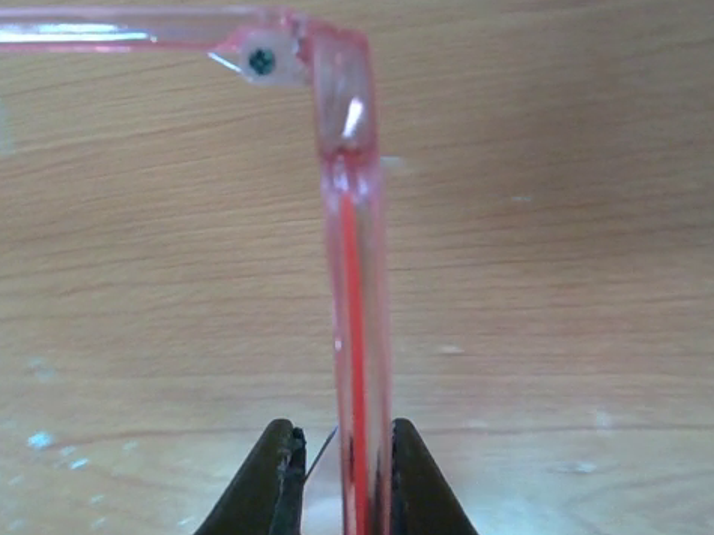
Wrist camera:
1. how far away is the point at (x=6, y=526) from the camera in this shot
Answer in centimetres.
20.8 cm
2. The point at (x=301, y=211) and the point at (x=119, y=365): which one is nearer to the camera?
The point at (x=301, y=211)
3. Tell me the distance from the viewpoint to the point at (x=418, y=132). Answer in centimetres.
13.7 cm
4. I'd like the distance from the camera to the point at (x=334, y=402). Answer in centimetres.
15.6 cm
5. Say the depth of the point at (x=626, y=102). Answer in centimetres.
12.2 cm
